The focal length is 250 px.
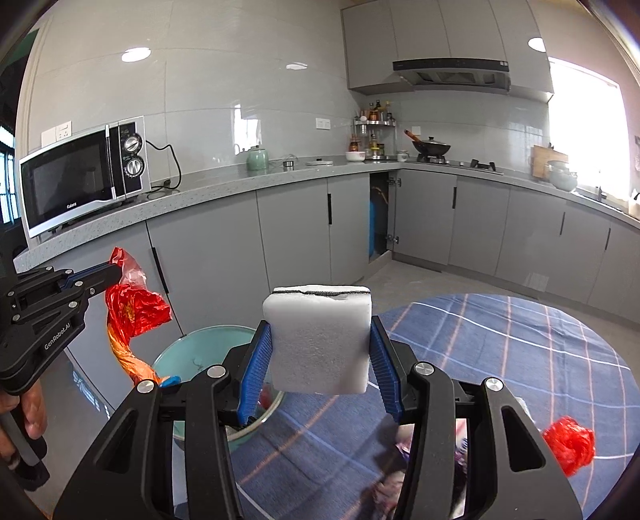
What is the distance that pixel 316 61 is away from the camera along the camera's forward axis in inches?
58.04

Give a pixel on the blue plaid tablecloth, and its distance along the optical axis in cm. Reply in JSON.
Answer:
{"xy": [500, 360], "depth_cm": 25.4}

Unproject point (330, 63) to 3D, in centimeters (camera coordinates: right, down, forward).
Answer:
(12.0, -167.6, 158.4)

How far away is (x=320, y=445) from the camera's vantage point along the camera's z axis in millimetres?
186

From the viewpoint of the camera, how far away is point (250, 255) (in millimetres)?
873

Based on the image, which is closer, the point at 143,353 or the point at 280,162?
the point at 143,353

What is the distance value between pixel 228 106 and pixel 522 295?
2280 mm

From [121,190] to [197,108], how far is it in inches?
30.07

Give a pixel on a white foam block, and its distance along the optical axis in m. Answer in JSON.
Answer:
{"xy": [318, 340], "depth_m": 0.114}

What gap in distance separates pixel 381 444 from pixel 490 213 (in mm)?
1635

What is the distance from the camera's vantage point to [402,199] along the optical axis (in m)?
1.703

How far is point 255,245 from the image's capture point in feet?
2.882

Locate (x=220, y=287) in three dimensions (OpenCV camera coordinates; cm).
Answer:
(-32.8, 8.5, 80.2)

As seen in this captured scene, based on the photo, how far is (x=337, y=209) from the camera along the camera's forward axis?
119.8 cm

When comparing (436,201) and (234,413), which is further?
(436,201)

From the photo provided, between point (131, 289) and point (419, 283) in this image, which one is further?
point (419, 283)

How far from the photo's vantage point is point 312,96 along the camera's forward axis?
5.159 feet

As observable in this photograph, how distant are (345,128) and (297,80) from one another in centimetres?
67.3

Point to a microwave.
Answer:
(80, 175)

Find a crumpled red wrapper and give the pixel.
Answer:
(570, 444)

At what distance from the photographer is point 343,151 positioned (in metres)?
2.003

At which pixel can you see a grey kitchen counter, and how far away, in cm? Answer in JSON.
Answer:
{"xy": [224, 187], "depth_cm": 69.8}

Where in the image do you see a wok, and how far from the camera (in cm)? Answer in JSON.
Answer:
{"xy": [432, 149], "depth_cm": 156.9}
